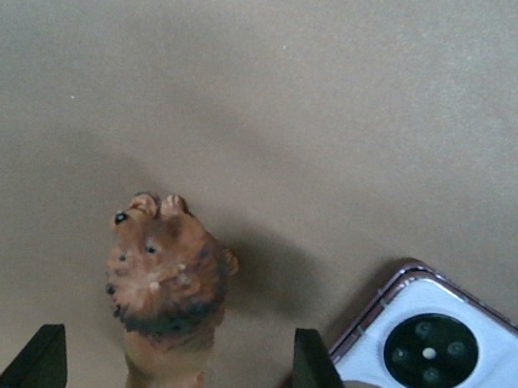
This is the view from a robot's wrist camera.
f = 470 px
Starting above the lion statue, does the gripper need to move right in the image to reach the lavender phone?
yes
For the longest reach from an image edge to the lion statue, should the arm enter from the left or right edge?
right
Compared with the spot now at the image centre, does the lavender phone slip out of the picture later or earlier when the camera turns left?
earlier
